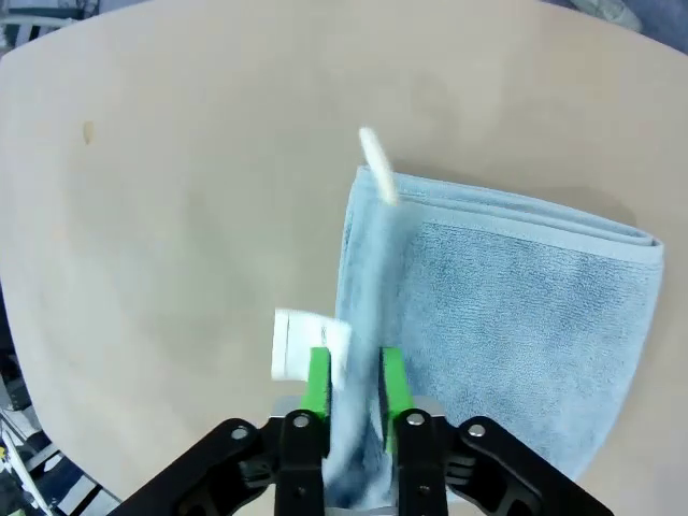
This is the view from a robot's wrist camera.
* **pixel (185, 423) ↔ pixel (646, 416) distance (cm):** 36
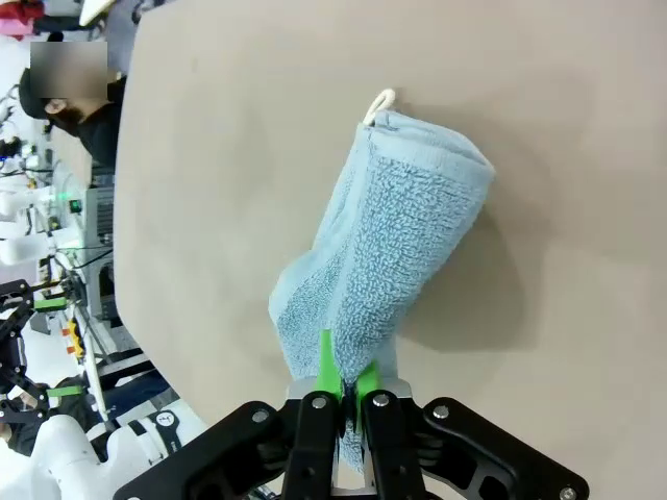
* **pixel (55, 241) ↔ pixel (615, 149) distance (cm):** 172
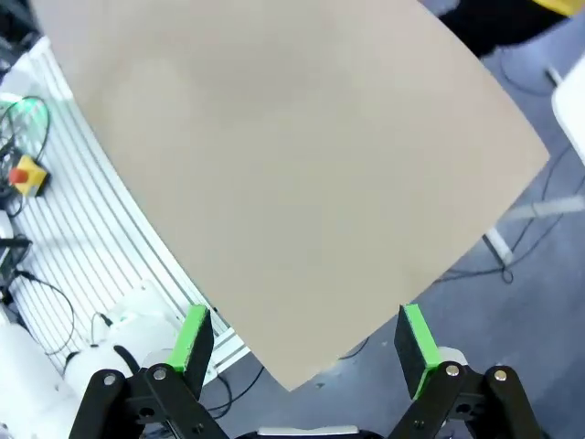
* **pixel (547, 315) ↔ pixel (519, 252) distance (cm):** 38
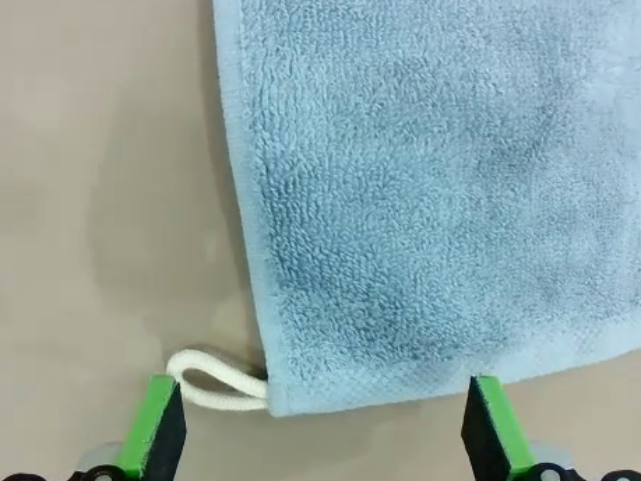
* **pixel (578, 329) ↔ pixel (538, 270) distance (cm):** 3
